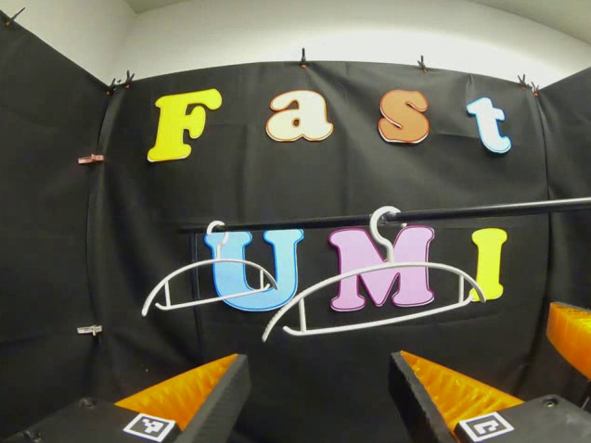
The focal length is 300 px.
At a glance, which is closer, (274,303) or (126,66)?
(274,303)

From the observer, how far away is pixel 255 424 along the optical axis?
34.27 inches

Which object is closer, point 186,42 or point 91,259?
point 91,259

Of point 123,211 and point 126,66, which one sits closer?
point 123,211

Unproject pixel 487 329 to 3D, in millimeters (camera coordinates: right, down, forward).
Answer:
(722, 474, 886)

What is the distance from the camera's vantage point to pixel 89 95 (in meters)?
0.924

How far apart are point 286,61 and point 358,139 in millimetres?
503

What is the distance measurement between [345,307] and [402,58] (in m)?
1.195

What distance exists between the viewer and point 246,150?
102.0cm

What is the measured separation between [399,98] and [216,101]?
2.351 ft

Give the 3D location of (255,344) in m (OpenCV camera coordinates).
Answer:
(-0.141, 0.470, 0.918)

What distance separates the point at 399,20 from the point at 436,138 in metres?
0.833

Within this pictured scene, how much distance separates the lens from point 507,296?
90.0 centimetres

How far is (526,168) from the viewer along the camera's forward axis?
0.961 m

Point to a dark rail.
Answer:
(515, 208)

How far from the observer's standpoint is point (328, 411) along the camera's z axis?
86.4 centimetres

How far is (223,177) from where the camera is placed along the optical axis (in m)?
1.011

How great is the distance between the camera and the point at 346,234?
950 mm
